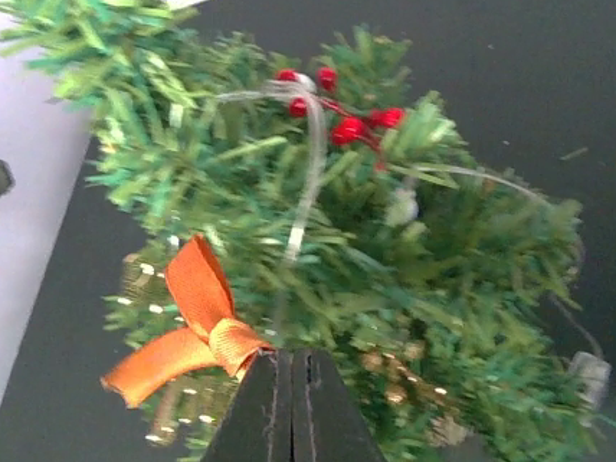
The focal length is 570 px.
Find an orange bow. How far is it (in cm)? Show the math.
Location: (215, 337)
Opposite edges: (125, 399), (231, 293)
Apparent size = sqrt((231 - 125)**2 + (399 - 293)**2) = 150 px
Actual size ~ 3.4 cm
Depth = focal length * actual size / apparent size = 570 * 3.4 / 150 = 12.9 cm
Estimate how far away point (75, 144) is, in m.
0.913
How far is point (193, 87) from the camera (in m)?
0.159
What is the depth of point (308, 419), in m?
0.069
